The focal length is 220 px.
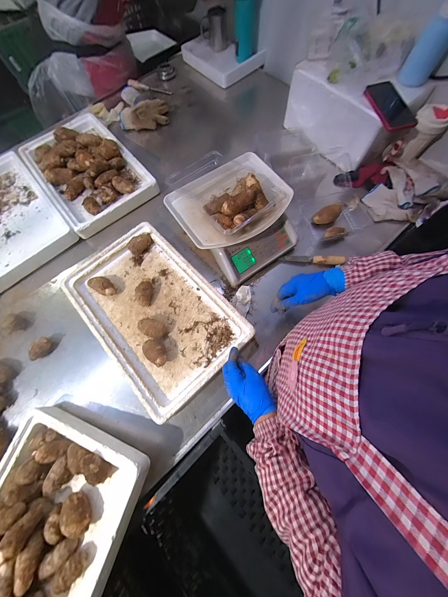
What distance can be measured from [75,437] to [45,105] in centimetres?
127.9

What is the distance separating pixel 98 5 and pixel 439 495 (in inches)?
58.61

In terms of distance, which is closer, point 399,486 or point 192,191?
point 399,486

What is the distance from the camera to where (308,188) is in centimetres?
69.3

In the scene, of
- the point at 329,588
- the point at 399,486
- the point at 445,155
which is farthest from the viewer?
the point at 445,155

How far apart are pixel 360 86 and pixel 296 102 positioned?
219mm

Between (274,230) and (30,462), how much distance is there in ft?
2.49

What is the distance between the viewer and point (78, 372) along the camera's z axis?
0.57 m

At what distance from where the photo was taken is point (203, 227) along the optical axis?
548 mm

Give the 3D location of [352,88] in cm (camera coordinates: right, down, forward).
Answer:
(35.1, -57.3, 57.9)

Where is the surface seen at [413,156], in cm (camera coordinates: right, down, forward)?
(58.9, -44.3, 66.5)

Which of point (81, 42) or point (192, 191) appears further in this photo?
point (81, 42)

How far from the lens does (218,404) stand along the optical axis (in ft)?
1.70

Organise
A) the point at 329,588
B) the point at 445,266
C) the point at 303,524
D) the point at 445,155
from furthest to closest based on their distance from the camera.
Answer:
the point at 445,155
the point at 303,524
the point at 329,588
the point at 445,266

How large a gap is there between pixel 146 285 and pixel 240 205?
314 mm

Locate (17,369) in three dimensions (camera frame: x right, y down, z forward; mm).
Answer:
(-547, 187, 573)

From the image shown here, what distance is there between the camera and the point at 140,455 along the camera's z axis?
0.45 metres

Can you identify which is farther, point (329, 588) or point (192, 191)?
point (192, 191)

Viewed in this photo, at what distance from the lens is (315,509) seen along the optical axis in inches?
11.62

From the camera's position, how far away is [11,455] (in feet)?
1.53

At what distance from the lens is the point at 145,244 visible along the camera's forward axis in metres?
0.63

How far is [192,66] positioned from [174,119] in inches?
15.18

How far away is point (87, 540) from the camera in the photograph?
16.44 inches
